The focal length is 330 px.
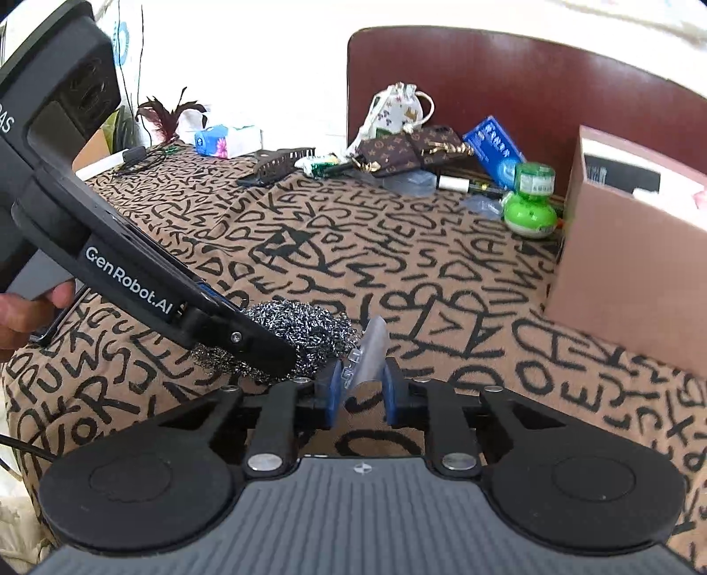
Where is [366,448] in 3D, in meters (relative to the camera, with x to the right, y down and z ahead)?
(0.001, 0.081, 0.154)

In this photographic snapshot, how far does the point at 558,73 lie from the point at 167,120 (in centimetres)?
87.8

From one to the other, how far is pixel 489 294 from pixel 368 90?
16.06 inches

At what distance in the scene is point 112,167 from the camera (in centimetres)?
67.0

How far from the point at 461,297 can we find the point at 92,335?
1.012ft

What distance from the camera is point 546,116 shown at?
1.157ft

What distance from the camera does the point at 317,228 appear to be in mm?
342

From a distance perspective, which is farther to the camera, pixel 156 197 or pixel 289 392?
pixel 156 197

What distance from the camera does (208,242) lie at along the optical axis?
32.7 centimetres

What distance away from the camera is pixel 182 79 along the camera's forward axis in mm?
683

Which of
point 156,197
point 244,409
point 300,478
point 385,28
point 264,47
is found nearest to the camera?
point 300,478

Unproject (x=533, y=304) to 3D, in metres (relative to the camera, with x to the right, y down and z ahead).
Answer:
(0.141, 0.013, 0.247)

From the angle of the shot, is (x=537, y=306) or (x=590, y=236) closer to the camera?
(x=590, y=236)

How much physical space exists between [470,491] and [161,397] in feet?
0.624

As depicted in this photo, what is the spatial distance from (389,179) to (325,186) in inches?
3.44

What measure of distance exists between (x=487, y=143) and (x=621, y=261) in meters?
0.301

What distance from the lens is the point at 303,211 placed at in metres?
0.376

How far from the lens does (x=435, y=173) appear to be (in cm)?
45.6

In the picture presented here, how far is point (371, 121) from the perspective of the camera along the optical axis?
1.428ft

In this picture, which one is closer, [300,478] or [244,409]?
[300,478]

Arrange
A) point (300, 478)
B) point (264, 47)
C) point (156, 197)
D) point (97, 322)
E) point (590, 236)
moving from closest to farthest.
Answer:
point (300, 478), point (590, 236), point (97, 322), point (156, 197), point (264, 47)

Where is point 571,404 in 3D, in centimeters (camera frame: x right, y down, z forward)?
(13.1, 7.3, 17.0)

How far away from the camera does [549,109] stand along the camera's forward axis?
34.5 cm
